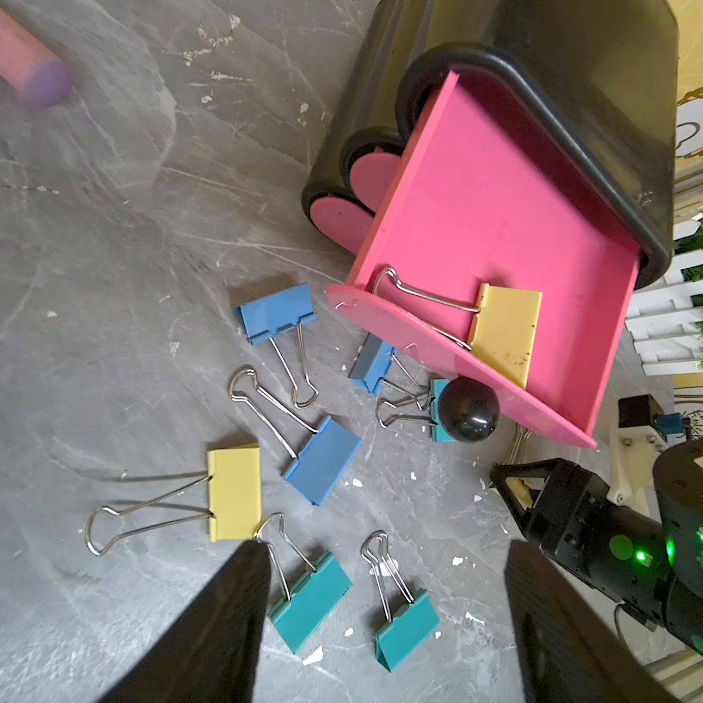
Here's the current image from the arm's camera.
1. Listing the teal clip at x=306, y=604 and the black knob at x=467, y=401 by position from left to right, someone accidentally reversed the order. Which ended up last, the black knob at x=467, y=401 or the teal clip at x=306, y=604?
the teal clip
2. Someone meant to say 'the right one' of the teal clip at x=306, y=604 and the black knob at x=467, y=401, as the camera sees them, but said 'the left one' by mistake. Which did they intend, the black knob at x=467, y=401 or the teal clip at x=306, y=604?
the black knob
